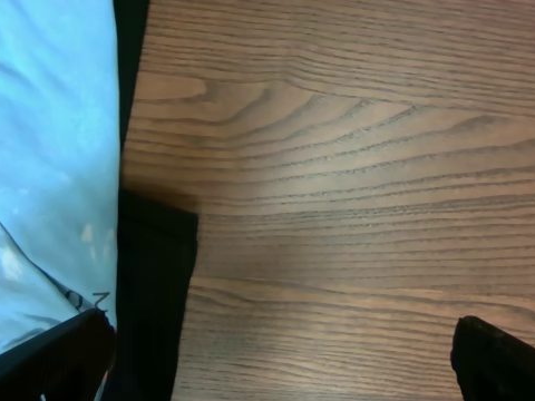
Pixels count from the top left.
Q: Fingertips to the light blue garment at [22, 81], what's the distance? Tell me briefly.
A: Estimated at 210 mm.
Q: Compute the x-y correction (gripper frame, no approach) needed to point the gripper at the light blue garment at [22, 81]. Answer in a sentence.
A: It's 148 mm left and 44 mm up in the gripper's frame.
